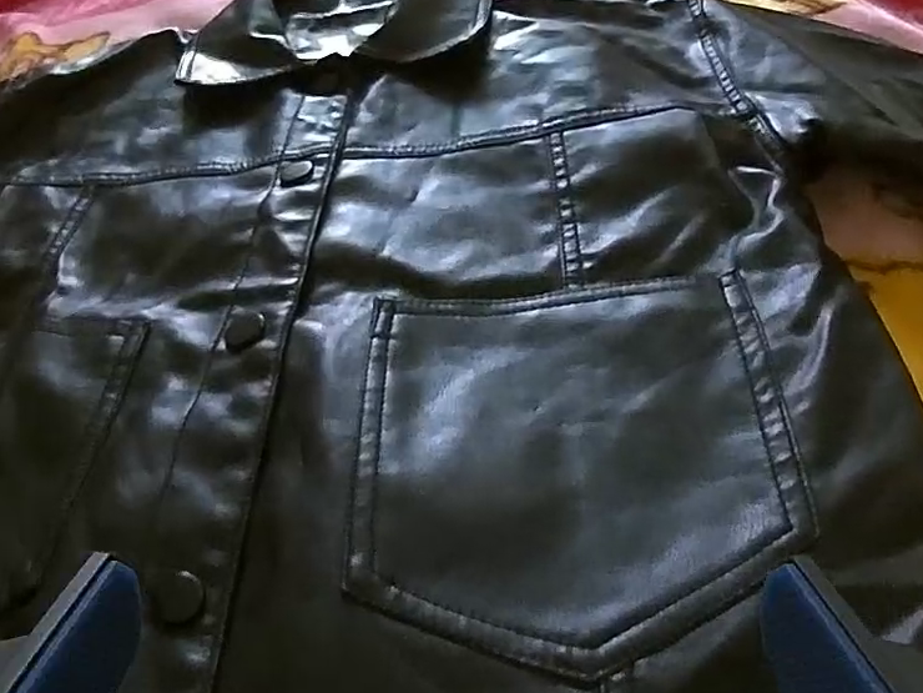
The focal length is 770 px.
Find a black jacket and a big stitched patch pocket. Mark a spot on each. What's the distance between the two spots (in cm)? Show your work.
Black jacket: at (439, 329), depth ≈ 27.4 cm
Big stitched patch pocket: at (578, 476), depth ≈ 21.7 cm
Gap in the image plane ≈ 6.0 cm
Depth gap = 27.4 - 21.7 = 5.7 cm
Straight-line distance = √(gap in the image plane² + depth gap²) = √(6.0² + 5.7²) = 8.3 cm
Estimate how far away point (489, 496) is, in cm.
21.5
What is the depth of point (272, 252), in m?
0.31
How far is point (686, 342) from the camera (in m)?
0.25
